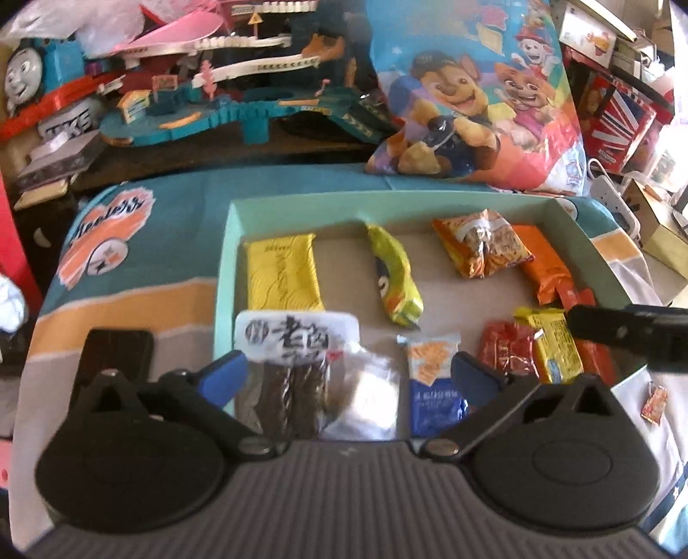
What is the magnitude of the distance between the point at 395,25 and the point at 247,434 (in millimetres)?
566

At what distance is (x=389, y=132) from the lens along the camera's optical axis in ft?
1.523

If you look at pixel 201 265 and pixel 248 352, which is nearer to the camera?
pixel 248 352

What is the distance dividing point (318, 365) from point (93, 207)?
396mm

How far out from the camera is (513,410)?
0.071 m

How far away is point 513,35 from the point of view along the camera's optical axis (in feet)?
1.348

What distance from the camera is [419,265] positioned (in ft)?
1.024

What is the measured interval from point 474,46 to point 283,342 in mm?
540

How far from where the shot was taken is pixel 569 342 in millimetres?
239

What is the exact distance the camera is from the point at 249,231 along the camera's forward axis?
0.975ft

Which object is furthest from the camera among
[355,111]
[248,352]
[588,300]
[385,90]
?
[355,111]

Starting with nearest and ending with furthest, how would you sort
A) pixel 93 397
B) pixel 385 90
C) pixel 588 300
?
pixel 93 397 < pixel 588 300 < pixel 385 90

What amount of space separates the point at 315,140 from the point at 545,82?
1.440ft

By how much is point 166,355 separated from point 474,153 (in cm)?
41.9

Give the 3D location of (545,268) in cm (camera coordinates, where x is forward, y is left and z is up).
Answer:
(29.6, -21.2, 0.9)

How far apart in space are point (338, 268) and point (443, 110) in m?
0.262

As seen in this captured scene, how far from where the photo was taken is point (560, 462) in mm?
46

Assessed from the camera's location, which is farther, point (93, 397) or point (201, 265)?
point (201, 265)

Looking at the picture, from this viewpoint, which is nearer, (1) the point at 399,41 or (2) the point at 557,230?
(2) the point at 557,230

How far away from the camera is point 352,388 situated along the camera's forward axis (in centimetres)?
19.9

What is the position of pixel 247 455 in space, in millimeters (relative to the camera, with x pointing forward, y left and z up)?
(57, 20, -37)

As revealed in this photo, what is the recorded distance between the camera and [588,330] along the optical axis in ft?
0.461

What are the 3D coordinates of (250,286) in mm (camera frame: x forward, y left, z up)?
(257, 79, -8)
